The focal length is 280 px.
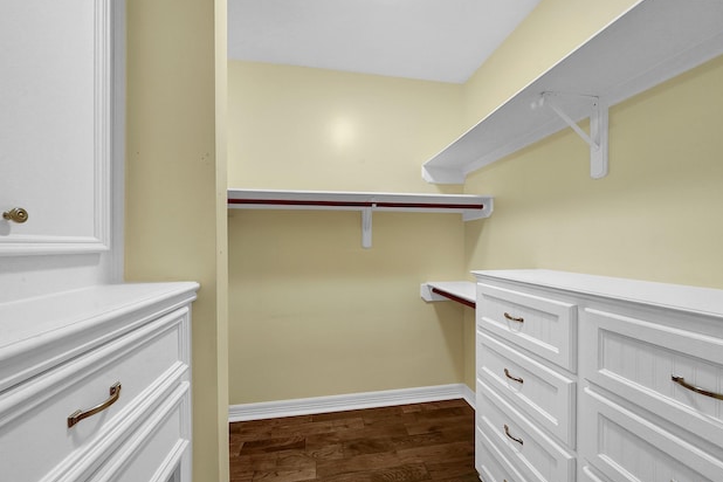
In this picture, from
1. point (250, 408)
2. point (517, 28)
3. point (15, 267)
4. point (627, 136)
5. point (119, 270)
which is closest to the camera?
point (15, 267)

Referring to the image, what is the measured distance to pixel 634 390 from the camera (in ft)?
2.12

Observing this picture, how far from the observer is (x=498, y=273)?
116 centimetres

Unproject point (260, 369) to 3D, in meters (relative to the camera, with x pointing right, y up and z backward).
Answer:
(-0.66, -0.84, -1.87)

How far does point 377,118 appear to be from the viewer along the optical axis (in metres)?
2.01

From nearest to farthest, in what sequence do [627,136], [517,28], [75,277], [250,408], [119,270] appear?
[75,277], [119,270], [627,136], [517,28], [250,408]

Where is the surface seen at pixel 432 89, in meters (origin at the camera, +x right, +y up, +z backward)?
(0.52, 1.10, -2.07)

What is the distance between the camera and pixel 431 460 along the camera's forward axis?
1.45 m

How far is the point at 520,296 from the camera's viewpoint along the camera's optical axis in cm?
100

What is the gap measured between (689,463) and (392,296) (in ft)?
4.99

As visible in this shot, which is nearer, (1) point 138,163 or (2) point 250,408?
(1) point 138,163

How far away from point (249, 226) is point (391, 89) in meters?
1.36

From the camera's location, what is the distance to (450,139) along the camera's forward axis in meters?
2.12

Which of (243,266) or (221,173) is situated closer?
(221,173)

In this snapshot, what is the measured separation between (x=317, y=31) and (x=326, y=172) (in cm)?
79

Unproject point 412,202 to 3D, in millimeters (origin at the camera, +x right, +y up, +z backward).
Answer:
(318, 235, -1762)

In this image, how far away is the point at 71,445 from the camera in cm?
44

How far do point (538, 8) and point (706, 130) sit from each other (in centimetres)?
105

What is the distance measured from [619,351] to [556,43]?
1379 mm

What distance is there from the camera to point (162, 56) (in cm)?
86

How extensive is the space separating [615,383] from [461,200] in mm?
1213

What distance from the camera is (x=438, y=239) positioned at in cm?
207

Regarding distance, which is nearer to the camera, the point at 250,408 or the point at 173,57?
the point at 173,57
